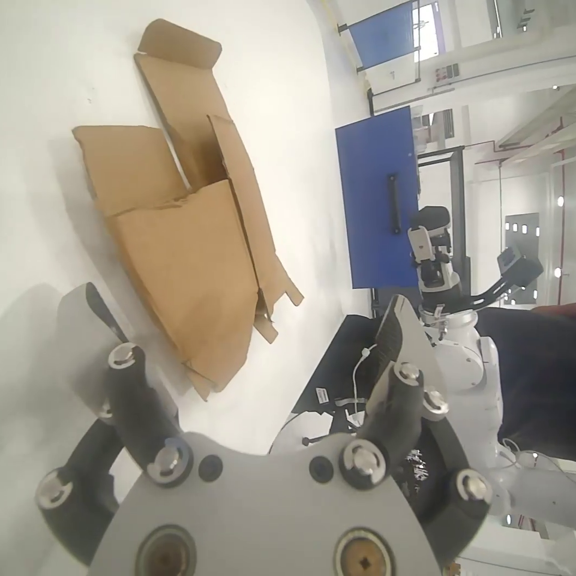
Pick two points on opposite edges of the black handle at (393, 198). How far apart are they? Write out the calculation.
True size ~ 13.2 cm
Opposite edges: (392, 174), (396, 234)
Apparent size = sqrt((396 - 392)**2 + (234 - 174)**2) = 60 px
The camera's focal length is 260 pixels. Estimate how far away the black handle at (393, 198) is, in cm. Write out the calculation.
Distance = focal length * true size / apparent size = 260 * 13.2 / 60 = 57.2 cm
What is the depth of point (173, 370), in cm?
15.7
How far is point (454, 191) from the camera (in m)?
1.63
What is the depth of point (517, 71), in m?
3.77
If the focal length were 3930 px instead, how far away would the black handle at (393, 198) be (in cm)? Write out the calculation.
Distance = focal length * true size / apparent size = 3930 * 13.2 / 60 = 864.6 cm
